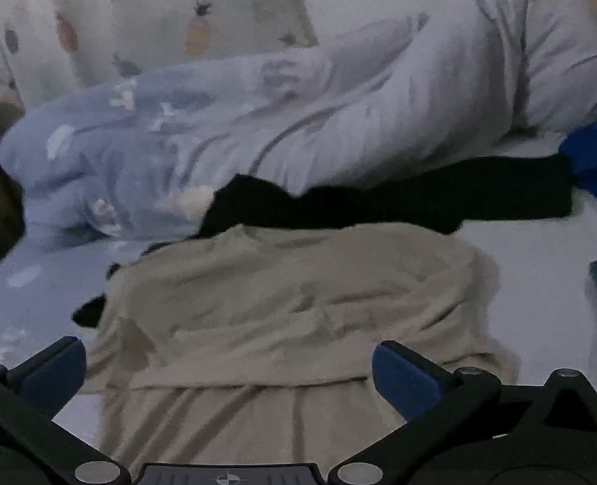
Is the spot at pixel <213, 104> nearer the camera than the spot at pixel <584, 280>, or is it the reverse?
spot at pixel <584, 280>

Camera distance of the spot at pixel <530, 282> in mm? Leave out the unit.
517

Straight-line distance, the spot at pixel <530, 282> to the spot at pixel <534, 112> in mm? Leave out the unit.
467

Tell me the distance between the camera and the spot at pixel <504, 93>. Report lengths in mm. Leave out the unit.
782

